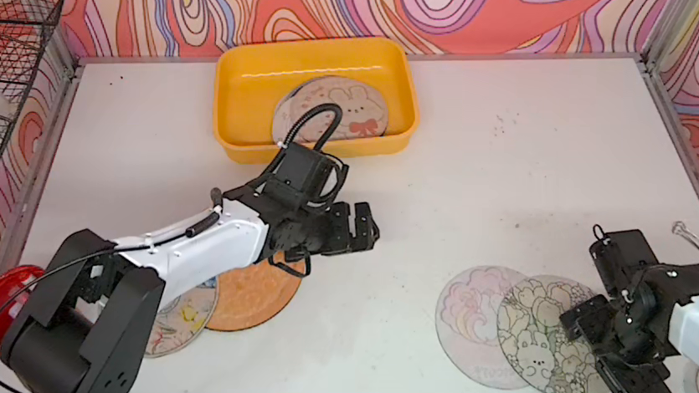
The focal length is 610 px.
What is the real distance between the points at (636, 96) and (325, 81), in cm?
60.1
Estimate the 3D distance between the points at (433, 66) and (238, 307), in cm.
62.4
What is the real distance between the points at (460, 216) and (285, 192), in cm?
39.3
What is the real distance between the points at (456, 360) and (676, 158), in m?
0.554
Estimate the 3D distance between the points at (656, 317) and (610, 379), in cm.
17.1
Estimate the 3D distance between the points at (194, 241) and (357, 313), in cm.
41.5
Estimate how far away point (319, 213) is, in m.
0.806
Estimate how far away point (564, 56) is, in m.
1.273
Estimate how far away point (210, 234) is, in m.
0.585
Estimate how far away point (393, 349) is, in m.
0.873
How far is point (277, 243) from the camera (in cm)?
67.7
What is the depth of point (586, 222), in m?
0.996
